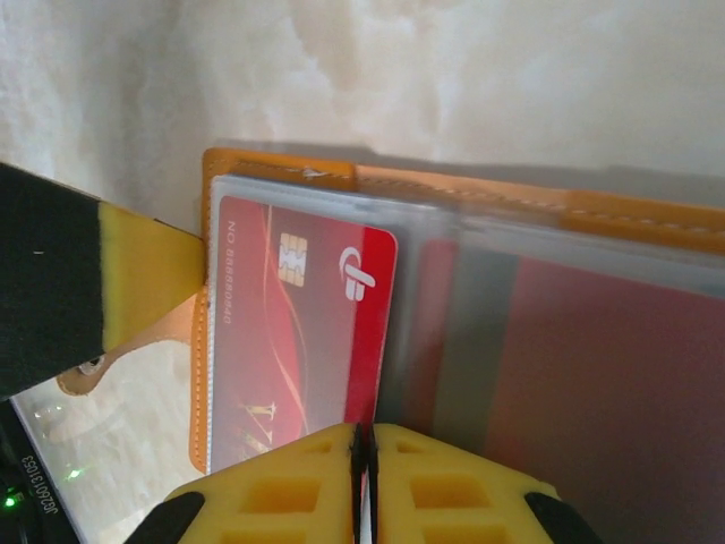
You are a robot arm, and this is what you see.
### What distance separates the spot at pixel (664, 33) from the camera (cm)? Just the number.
6.3

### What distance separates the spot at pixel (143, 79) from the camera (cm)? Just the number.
14.7

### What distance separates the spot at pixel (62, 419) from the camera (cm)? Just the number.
24.3

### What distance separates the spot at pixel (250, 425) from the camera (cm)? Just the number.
11.9

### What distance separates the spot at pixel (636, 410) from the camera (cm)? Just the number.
6.5

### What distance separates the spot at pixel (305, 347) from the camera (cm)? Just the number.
10.1

